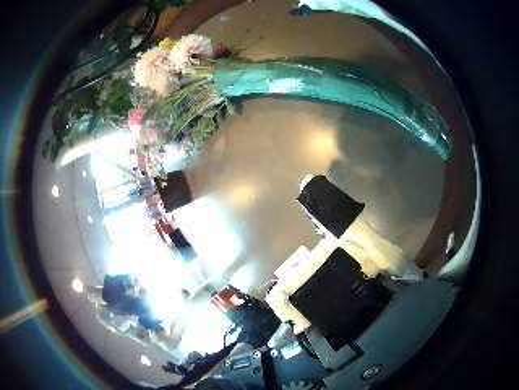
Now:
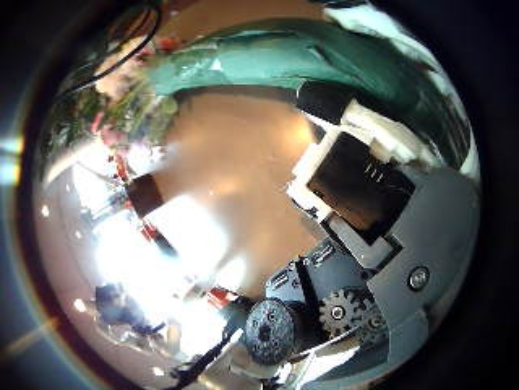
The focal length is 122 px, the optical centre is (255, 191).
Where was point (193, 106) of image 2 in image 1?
[244, 111]
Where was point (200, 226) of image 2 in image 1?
[230, 226]
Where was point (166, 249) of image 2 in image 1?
[181, 246]
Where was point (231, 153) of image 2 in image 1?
[279, 161]
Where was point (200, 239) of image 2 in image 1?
[226, 239]
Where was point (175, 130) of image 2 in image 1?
[219, 133]
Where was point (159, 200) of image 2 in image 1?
[187, 198]
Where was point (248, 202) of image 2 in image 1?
[290, 206]
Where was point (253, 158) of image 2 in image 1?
[302, 167]
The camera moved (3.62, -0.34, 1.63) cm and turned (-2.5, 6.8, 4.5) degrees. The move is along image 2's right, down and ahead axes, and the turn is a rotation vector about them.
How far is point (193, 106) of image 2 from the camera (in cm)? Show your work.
Match in image 1: (244, 111)
Lens distortion: too large to triangulate
Estimated depth ≈ 12.9 cm
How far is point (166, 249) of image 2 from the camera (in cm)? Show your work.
Match in image 1: (181, 246)
Lens distortion: too large to triangulate
Estimated depth ≈ 97.5 cm
